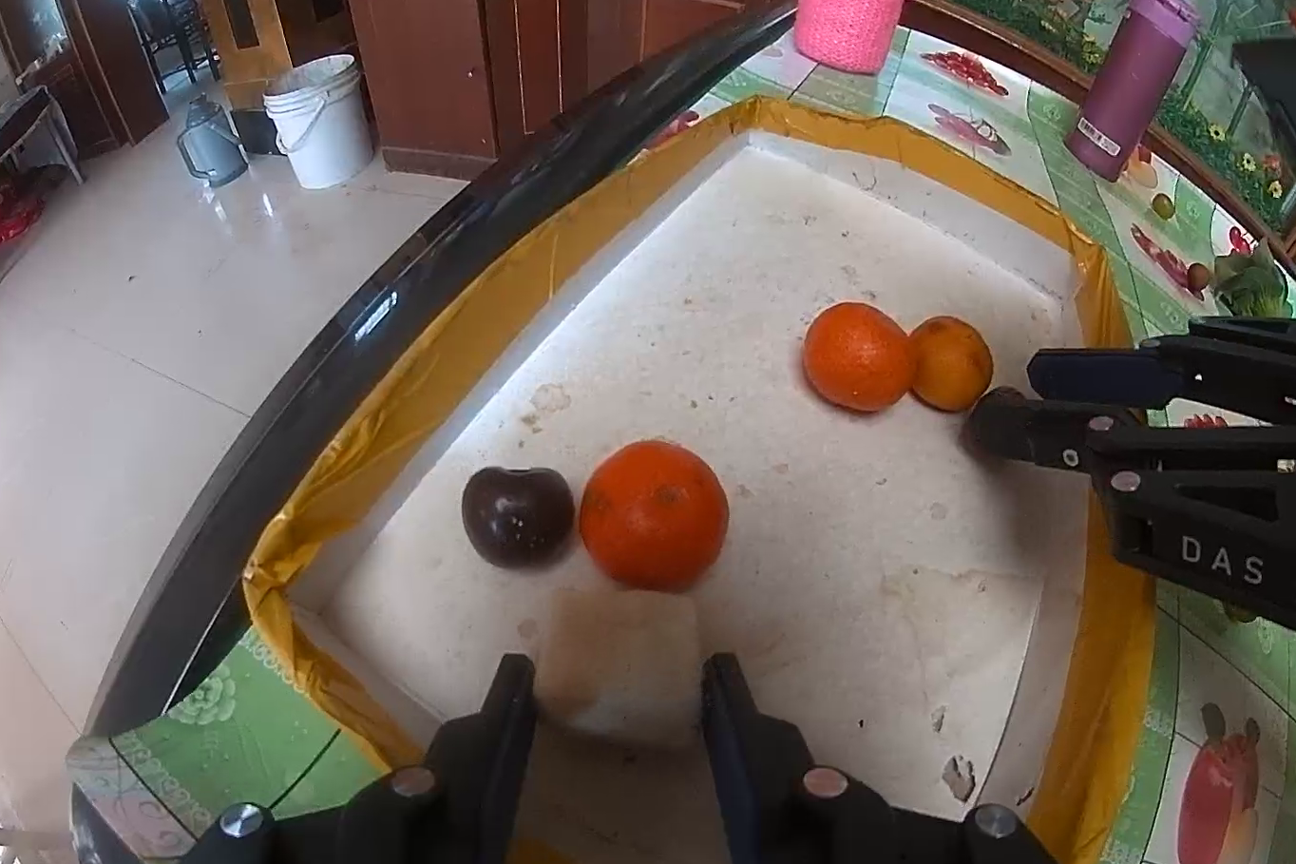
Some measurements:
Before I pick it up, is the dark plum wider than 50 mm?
No
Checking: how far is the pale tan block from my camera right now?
It's 106 mm away.
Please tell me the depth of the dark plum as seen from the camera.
Estimated at 136 mm.
